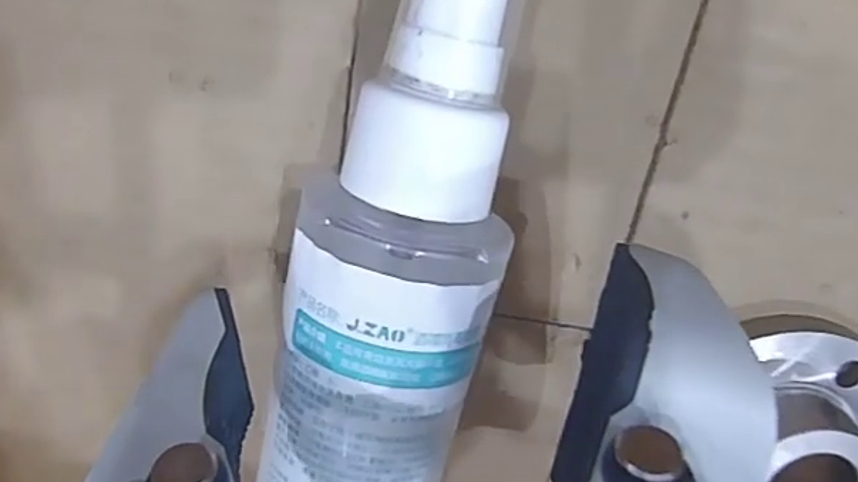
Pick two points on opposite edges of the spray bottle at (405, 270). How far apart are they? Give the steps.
Physical size ≈ 3.5 cm
Endpoints: (291, 250), (497, 287)
Size in pixels = √((497 - 291)² + (287 - 250)²) = 209 px
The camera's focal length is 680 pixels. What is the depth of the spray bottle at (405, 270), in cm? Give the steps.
Distance from the camera = focal length × physical size / size in pixels = 680 × 3.5 / 209 = 11.4 cm
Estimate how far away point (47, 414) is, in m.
0.17
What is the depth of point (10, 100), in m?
0.14
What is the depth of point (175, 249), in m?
0.15
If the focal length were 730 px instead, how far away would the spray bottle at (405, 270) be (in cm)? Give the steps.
Distance from the camera = focal length × physical size / size in pixels = 730 × 3.5 / 209 = 12.2 cm
